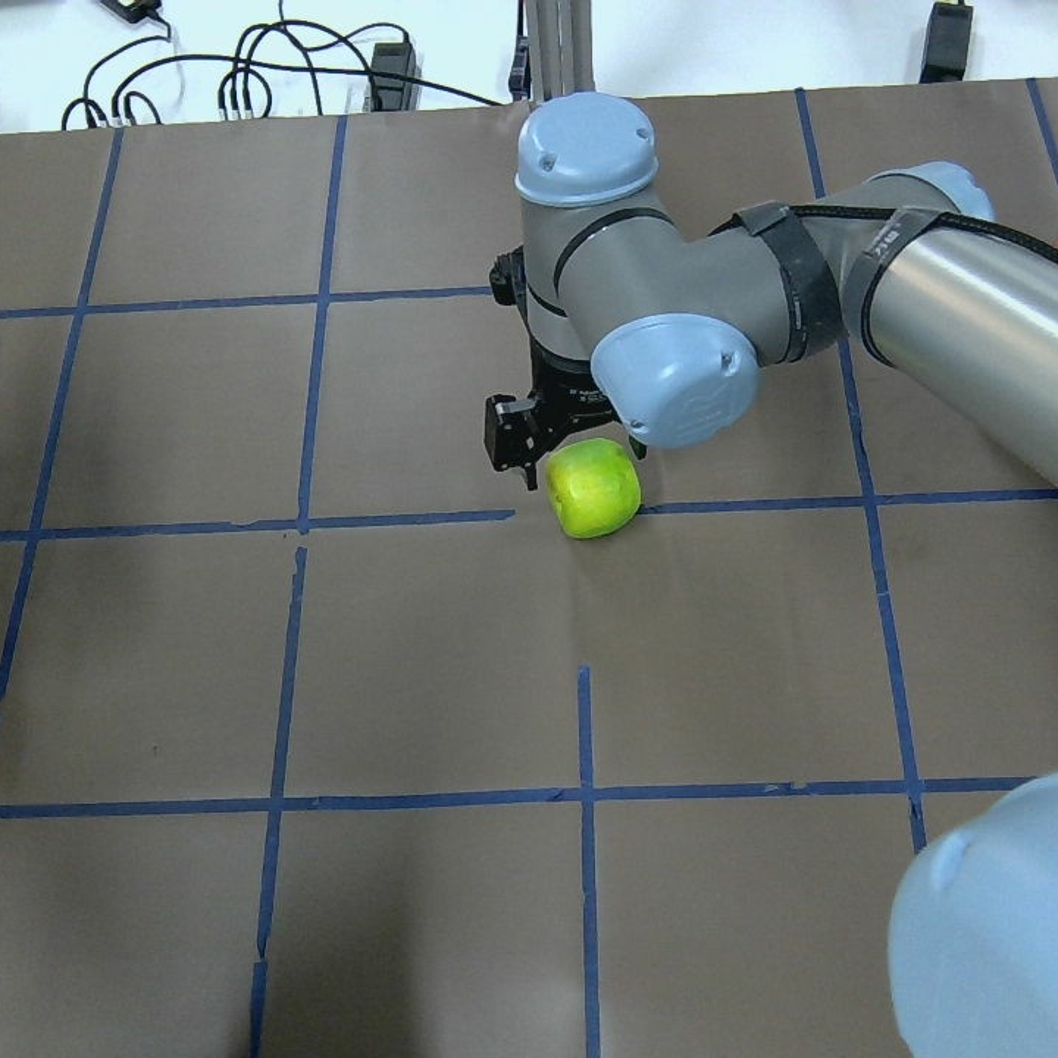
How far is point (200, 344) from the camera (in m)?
0.984
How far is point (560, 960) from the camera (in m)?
0.739
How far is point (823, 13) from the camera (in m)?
1.224
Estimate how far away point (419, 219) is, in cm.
103.3
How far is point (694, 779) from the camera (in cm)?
78.6
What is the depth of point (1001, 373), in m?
0.420
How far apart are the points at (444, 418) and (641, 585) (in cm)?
24.1
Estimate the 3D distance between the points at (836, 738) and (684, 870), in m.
0.156
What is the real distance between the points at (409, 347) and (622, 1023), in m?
0.600
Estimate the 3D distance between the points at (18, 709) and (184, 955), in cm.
24.9
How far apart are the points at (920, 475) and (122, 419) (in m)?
0.718
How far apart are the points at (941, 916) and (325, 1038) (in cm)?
61.0
